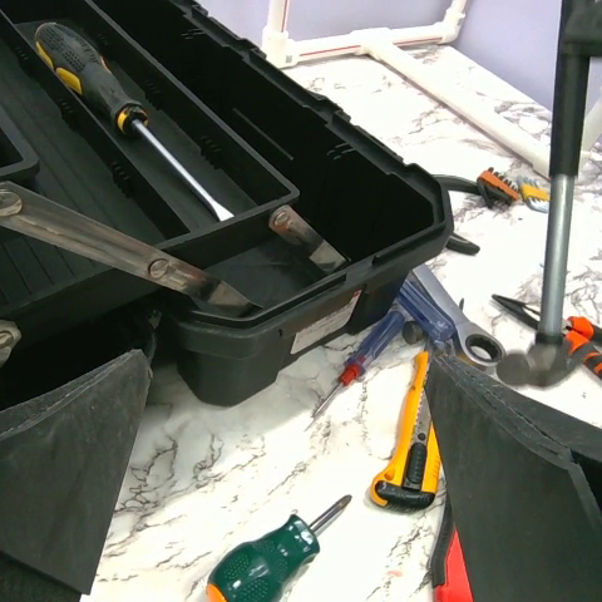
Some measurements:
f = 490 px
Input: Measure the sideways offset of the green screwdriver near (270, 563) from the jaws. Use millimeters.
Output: 14 millimeters left
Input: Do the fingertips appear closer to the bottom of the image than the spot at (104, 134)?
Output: Yes
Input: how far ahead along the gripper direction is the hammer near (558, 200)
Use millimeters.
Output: 137 millimeters
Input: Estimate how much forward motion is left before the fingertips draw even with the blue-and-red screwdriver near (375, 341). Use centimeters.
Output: 13.9 centimeters
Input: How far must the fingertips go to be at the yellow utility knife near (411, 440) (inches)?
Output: 7.8 inches
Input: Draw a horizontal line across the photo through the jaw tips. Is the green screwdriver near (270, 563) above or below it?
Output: Below
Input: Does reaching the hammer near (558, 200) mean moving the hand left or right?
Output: Right
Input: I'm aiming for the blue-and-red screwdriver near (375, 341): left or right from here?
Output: Right
